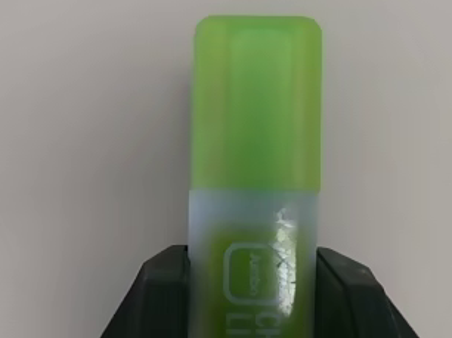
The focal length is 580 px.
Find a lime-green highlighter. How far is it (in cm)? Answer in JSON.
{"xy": [259, 73], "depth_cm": 10.5}
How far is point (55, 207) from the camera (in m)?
0.152
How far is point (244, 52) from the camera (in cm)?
10.5
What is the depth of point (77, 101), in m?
0.153
